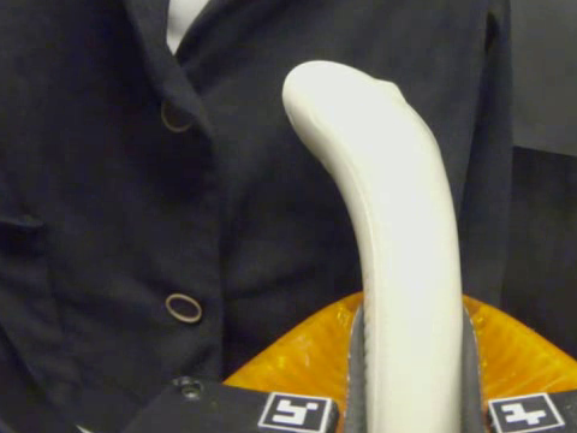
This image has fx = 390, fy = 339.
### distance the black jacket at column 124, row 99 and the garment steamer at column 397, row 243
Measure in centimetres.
About 16.4 cm

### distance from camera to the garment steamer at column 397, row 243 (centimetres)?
About 11.4 cm

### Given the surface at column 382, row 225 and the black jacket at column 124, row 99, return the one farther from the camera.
The black jacket at column 124, row 99

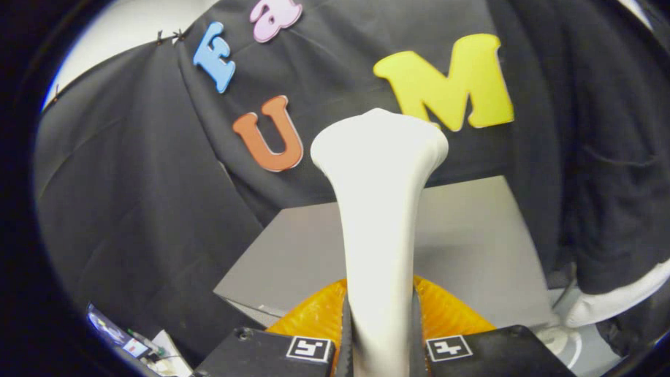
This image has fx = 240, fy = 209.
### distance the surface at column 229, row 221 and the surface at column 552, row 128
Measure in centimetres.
About 106.2 cm

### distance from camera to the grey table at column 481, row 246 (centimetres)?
About 24.5 cm

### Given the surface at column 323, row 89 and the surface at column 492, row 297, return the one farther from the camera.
The surface at column 323, row 89

